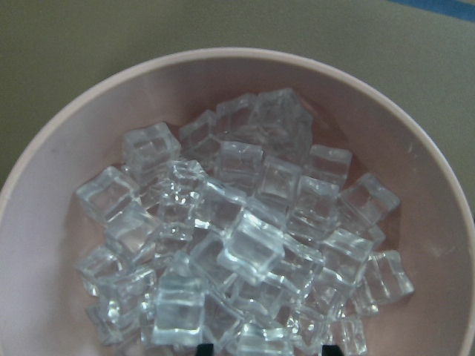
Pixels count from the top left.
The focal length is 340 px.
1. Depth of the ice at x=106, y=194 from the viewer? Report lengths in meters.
0.179 m.
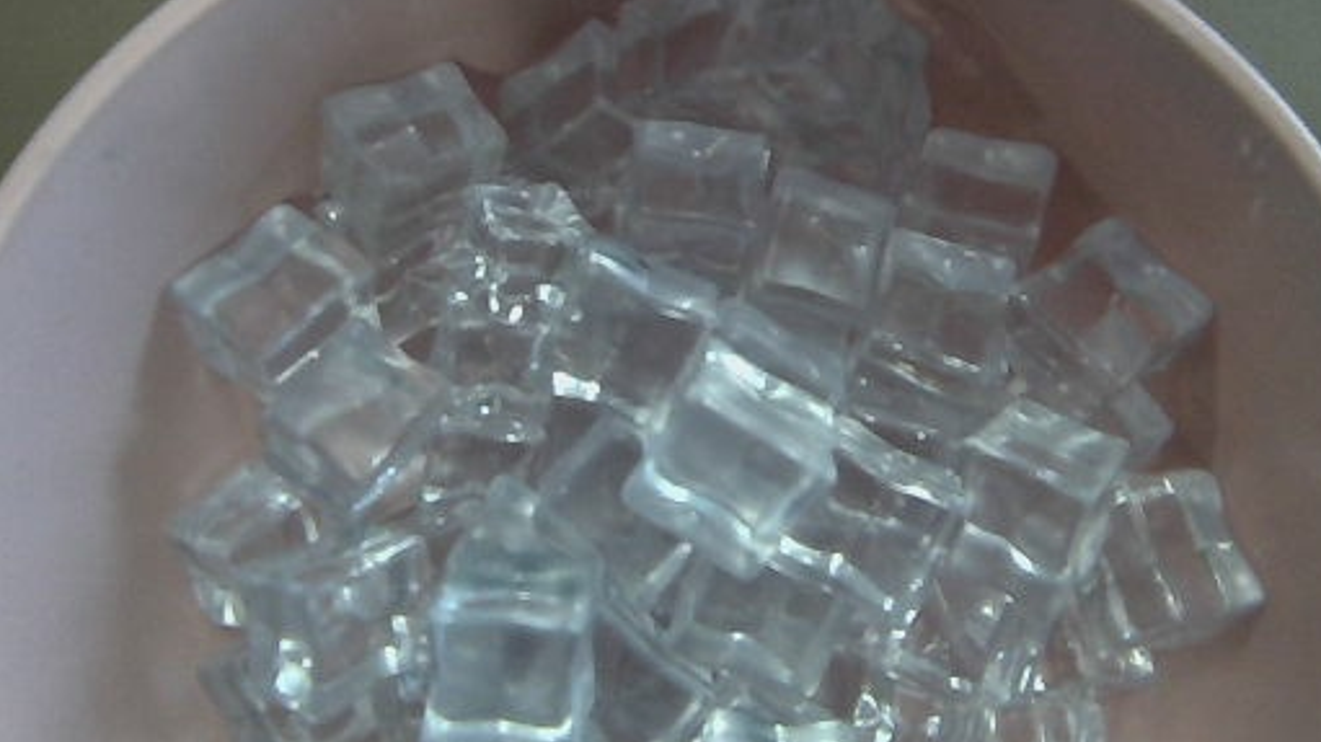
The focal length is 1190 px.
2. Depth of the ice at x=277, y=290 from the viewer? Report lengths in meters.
0.195 m.
